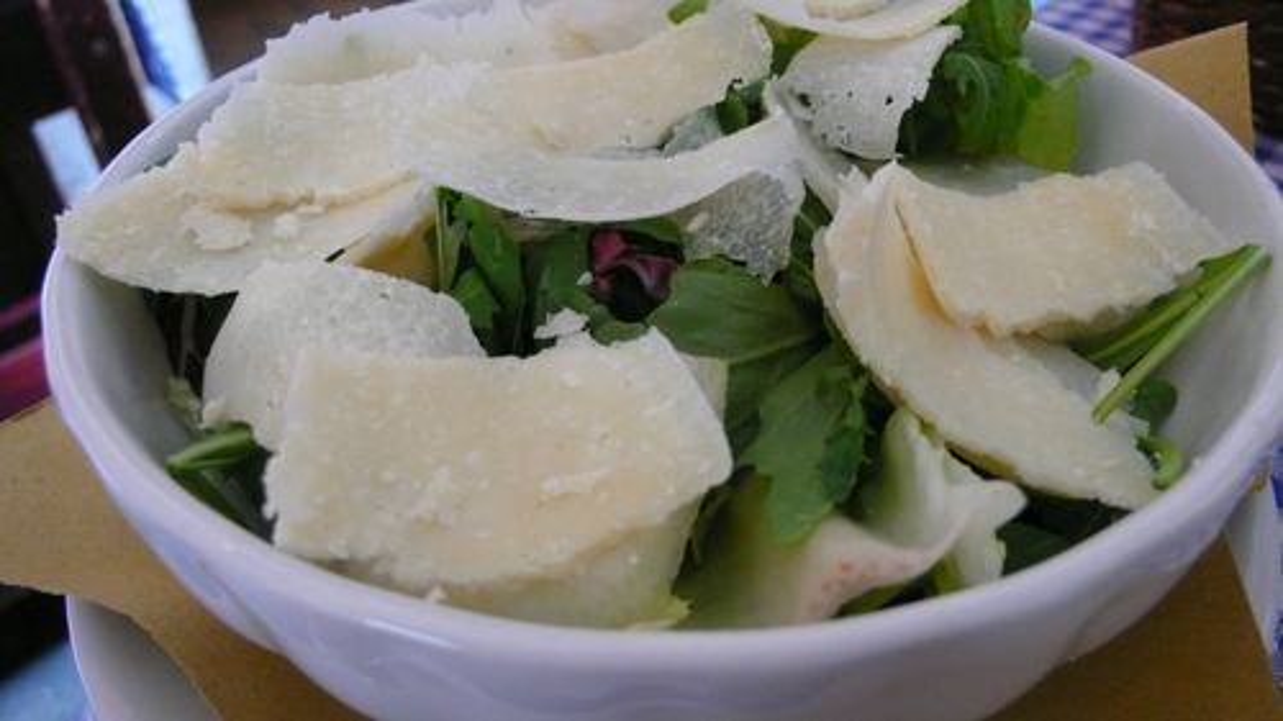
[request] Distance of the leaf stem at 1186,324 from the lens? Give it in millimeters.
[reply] 264 millimeters
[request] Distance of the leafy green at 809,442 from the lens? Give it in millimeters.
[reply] 242 millimeters
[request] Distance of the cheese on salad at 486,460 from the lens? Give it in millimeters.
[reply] 230 millimeters
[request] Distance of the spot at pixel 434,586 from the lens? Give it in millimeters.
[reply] 219 millimeters
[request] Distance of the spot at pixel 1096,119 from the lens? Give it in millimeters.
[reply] 322 millimeters
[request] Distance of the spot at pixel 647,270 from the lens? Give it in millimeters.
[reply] 283 millimeters
